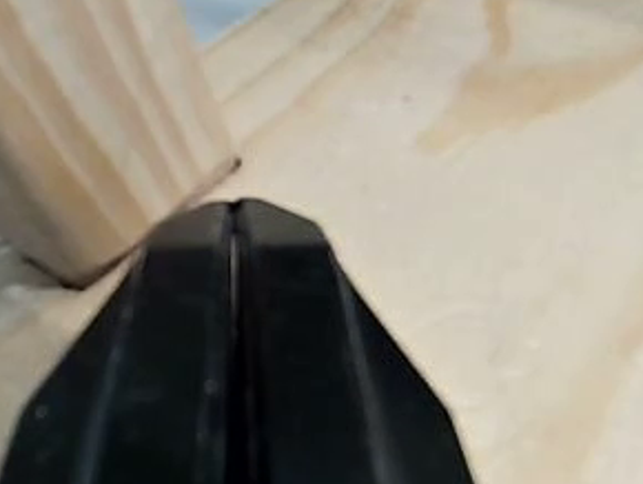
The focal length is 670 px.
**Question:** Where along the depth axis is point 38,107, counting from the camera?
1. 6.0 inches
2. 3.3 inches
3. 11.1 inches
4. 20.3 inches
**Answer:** 2. 3.3 inches

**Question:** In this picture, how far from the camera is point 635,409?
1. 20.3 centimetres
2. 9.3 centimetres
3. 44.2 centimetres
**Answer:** 2. 9.3 centimetres

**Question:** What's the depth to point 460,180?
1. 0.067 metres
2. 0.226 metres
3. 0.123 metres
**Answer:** 3. 0.123 metres

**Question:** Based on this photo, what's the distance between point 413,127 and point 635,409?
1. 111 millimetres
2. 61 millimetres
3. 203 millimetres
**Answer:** 2. 61 millimetres

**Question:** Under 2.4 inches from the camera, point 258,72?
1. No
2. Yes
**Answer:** 1. No

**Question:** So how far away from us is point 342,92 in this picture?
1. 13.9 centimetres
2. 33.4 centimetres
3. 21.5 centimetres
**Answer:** 1. 13.9 centimetres

